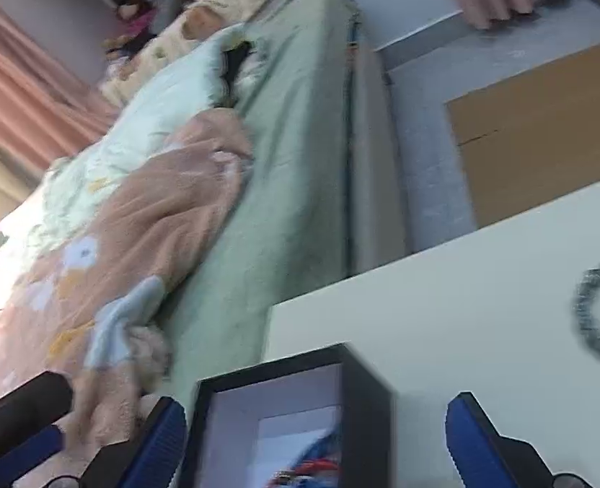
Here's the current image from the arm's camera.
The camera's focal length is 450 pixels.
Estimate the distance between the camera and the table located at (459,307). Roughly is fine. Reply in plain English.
Close to 26 cm.
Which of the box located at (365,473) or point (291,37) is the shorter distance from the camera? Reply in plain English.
The box located at (365,473), by the look of it.
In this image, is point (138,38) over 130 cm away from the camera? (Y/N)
Y
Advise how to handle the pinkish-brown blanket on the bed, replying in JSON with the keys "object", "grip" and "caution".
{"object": "pinkish-brown blanket", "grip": "pinch a raised fold and lift slowly", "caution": "it is soft and may drag nearby bedding along"}
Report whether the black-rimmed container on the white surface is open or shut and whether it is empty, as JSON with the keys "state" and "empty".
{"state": "open", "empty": false}
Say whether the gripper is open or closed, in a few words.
The gripper is open.
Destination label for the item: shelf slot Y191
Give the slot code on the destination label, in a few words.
Y191
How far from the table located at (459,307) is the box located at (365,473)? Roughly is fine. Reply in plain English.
I'd say 12 cm.
